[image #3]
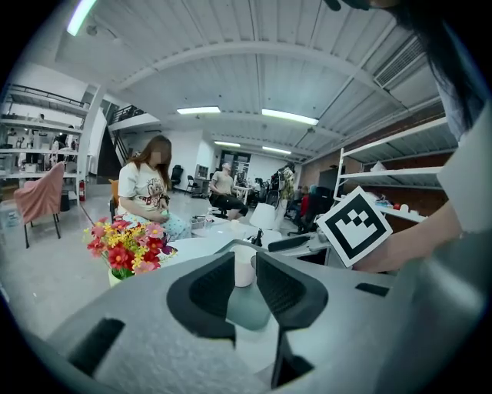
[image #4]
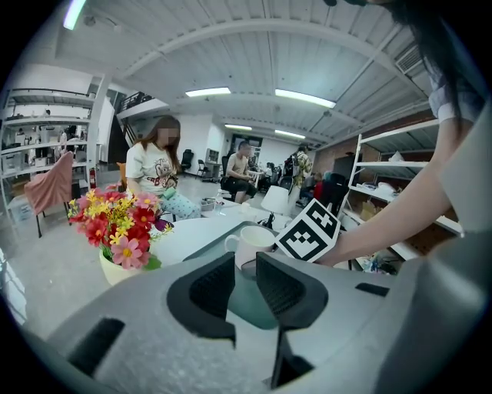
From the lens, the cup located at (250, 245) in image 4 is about 23 cm away.
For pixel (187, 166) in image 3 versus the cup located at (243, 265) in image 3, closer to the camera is the cup located at (243, 265) in image 3.
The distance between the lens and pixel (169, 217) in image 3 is 87 cm.
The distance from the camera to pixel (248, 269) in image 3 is 26 cm.
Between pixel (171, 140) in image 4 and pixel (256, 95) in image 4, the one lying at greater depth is pixel (256, 95) in image 4.
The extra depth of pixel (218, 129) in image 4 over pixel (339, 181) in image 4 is 302 cm.
